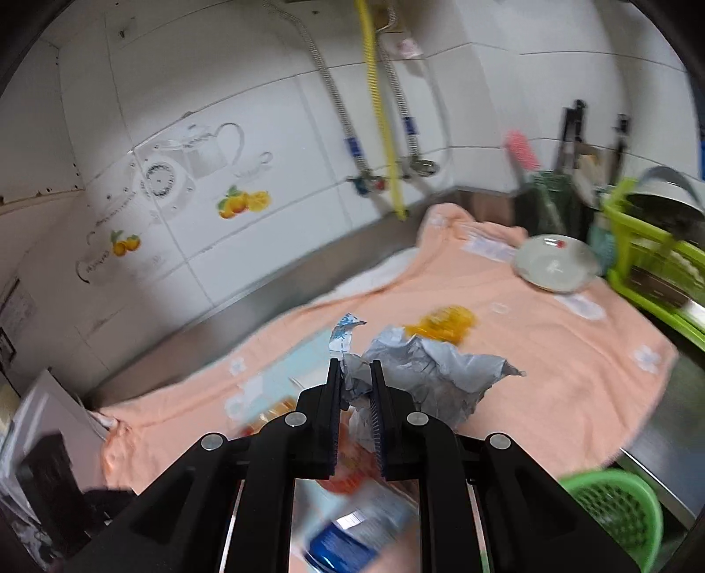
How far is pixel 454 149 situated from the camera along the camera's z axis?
0.560 m

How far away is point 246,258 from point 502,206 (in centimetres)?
55.9

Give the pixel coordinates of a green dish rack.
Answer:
(652, 265)

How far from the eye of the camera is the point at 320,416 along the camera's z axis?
87 millimetres

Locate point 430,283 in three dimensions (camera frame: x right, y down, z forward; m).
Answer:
(0.157, -0.033, 0.522)

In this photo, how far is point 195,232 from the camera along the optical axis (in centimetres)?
42.8

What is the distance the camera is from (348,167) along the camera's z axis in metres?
0.505

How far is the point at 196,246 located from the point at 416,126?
0.528 metres

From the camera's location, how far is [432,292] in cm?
49.8

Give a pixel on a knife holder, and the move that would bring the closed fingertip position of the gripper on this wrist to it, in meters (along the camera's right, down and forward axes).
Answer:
[551,212], offset (0.447, -0.233, 0.334)

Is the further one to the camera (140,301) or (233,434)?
(140,301)

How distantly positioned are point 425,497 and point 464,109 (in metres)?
0.662

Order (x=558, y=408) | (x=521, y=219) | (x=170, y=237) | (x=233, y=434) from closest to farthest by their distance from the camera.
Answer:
1. (x=558, y=408)
2. (x=233, y=434)
3. (x=170, y=237)
4. (x=521, y=219)

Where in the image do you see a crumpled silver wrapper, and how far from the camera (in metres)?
(432,375), 0.141 metres

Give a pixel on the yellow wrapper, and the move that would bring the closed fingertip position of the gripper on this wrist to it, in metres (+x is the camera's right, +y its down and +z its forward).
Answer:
(445, 323), offset (0.133, -0.003, 0.242)

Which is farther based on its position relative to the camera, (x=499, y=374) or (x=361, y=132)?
(x=361, y=132)

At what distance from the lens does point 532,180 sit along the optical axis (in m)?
0.458

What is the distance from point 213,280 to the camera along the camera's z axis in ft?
1.573

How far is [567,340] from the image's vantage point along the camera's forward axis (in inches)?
11.81

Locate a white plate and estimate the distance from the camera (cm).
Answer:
[555, 265], 41.8 cm

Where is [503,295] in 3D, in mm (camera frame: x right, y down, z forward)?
(269, -8, 425)

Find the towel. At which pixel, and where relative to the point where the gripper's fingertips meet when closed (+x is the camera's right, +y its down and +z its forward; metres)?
(551,353), offset (0.280, 0.039, 0.171)

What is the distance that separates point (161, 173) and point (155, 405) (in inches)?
18.01
